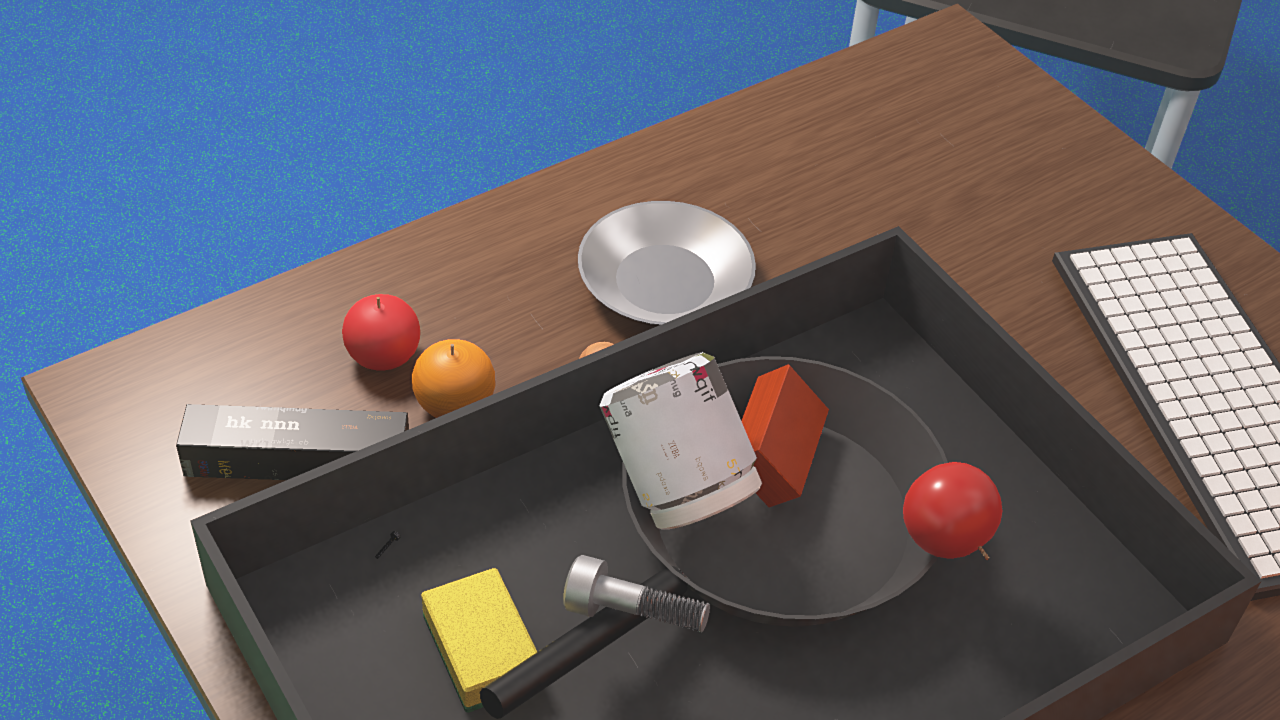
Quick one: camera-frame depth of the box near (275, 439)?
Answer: 121.9 cm.
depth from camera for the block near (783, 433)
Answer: 122.3 cm.
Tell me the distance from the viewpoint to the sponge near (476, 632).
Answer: 112.3 cm.
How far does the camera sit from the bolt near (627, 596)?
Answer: 108.8 cm.
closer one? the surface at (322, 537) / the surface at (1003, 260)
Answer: The surface at (322, 537).
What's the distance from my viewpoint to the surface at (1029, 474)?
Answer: 127.7 cm.
